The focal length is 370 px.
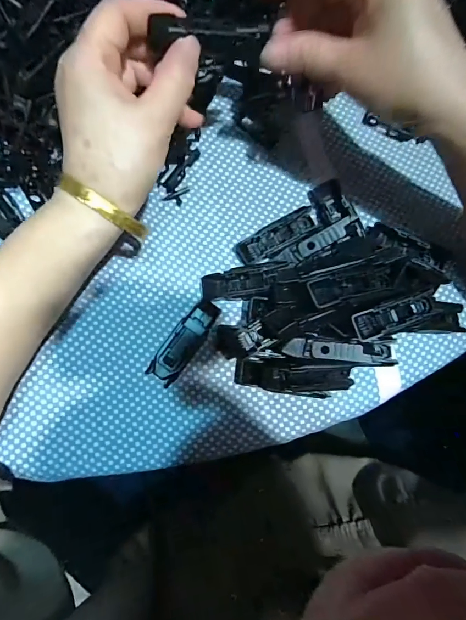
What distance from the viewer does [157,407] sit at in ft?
0.859

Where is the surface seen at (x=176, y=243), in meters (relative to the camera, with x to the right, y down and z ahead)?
(-0.043, -0.050, 0.279)

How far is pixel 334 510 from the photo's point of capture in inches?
10.95

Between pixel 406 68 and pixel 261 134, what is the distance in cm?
13.2

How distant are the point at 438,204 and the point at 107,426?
30.8 cm

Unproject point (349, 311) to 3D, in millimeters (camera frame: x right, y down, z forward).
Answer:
(79, 1, 251)

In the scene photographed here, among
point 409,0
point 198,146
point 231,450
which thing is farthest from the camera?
point 198,146

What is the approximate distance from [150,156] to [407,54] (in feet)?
0.453

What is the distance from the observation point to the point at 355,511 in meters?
0.272

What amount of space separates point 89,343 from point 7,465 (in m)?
0.096

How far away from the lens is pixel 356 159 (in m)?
0.301

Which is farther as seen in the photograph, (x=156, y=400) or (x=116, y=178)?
(x=156, y=400)

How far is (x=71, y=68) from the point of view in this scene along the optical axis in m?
0.179

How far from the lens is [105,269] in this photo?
0.272 m

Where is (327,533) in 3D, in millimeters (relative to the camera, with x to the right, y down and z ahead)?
(68, 162, 267)

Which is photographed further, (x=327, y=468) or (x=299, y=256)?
(x=327, y=468)

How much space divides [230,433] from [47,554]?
12.7cm

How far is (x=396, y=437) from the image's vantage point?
0.391 metres

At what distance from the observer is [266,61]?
20.7cm

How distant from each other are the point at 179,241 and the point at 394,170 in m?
0.185

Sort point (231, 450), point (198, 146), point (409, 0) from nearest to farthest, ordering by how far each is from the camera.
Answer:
point (409, 0) < point (231, 450) < point (198, 146)

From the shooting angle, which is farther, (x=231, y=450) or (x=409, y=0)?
(x=231, y=450)

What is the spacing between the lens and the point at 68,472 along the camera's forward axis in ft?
0.829
